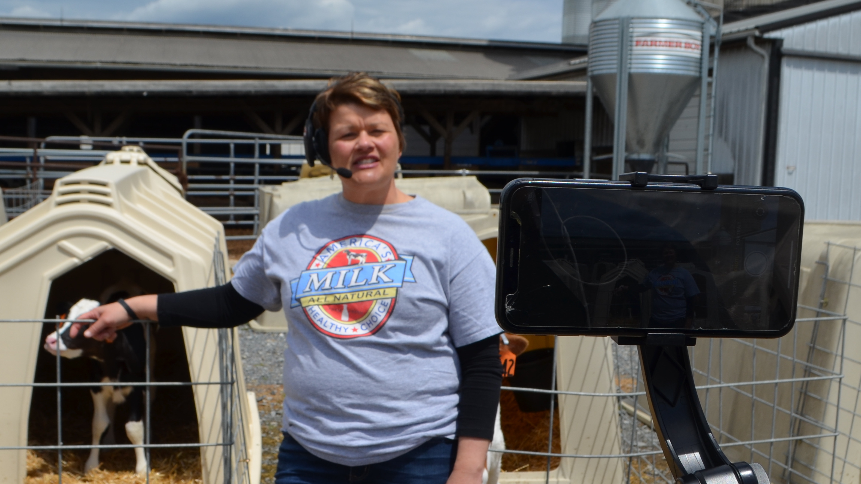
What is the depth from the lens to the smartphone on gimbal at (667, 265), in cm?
113.2
